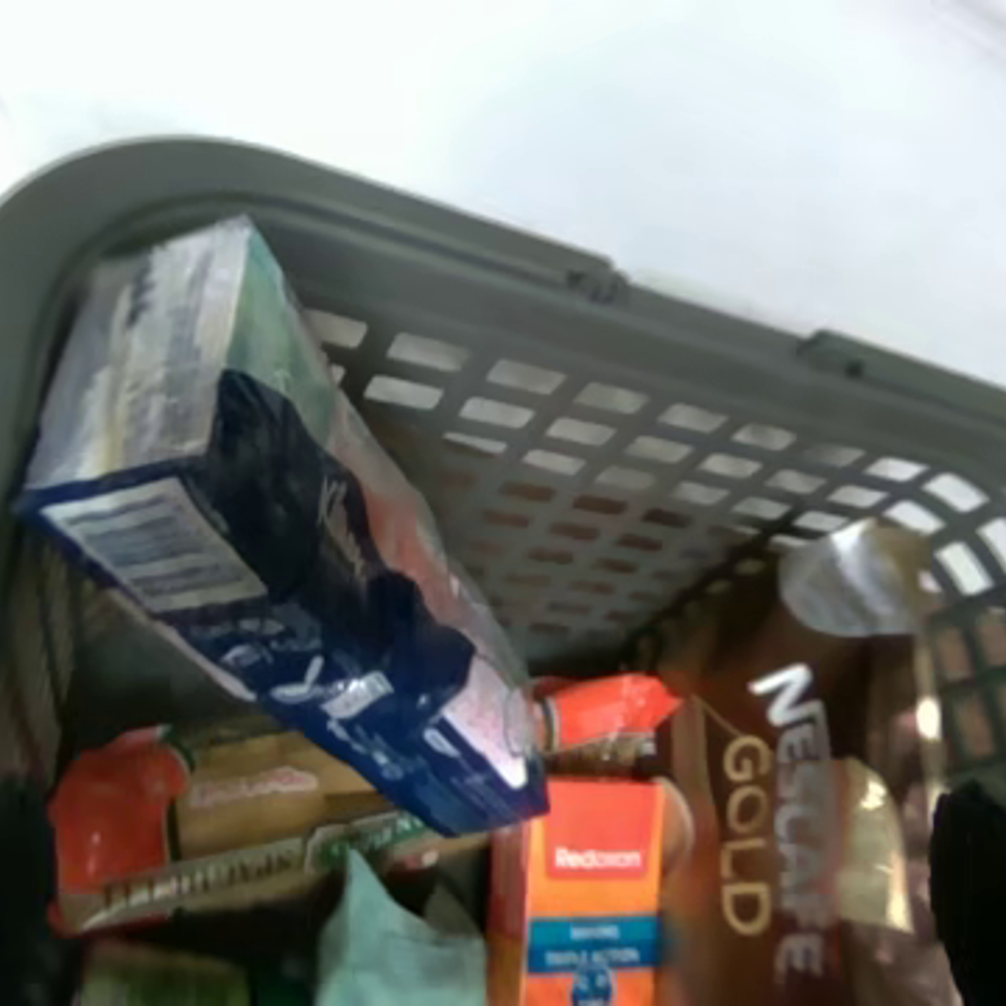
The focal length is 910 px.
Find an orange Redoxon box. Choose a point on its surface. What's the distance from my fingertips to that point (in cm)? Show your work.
Where the fingertips would meet: at (480, 824), depth ~ 9.5 cm
Orange Redoxon box: at (574, 862), depth ~ 39.1 cm
Ahead = object depth - fingertip depth = 39.1 - 9.5 = 29.6 cm
Right of the fingertips ~ 3.7 cm
Down from the fingertips ~ 12.1 cm
Total distance = sqrt(ahead**2 + right**2 + down**2) = sqrt(29.6**2 + 3.7**2 + 12.1**2) = 32.2 cm
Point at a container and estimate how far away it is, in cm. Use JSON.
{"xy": [630, 434], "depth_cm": 35.5}
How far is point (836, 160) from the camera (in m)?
0.400
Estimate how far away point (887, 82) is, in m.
0.368
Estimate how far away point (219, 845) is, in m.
0.354
